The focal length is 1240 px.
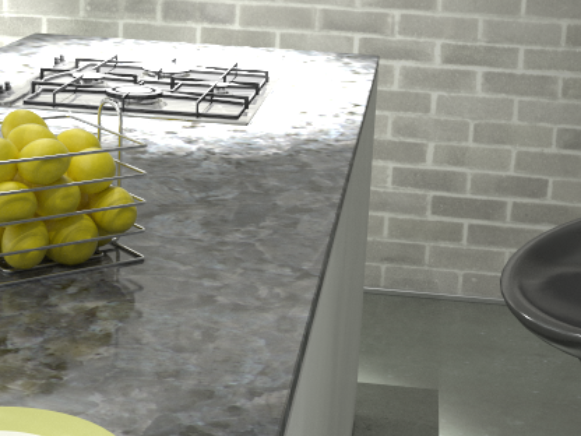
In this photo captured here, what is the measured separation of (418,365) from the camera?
3.74 meters

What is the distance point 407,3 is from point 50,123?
2.15 m

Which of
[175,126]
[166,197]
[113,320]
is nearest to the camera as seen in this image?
[113,320]

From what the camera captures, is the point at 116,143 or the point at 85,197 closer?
the point at 85,197

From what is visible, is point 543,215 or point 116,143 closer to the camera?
point 116,143

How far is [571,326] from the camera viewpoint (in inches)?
70.5

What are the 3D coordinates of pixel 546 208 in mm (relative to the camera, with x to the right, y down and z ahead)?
(865, -32, 4205)

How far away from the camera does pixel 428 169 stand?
13.8 feet

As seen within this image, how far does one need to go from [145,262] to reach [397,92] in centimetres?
279

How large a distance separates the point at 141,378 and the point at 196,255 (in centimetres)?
37

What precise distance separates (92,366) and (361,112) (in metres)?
1.32

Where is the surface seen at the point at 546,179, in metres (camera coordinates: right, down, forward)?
(0.86, -0.13, 4.18)

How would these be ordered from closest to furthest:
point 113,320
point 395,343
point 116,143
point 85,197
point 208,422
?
point 208,422 → point 113,320 → point 85,197 → point 116,143 → point 395,343

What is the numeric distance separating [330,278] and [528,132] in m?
2.63

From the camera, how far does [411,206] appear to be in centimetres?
425

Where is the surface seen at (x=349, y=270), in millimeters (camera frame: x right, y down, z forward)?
(108, 95, 2278)

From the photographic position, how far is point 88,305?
1.31 meters

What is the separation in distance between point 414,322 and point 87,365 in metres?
3.00

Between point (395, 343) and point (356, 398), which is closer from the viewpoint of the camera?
point (356, 398)

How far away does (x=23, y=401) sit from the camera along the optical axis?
1.07m

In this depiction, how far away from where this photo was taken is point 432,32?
4084 millimetres

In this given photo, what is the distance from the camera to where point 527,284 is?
197 cm

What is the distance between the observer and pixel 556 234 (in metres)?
2.08
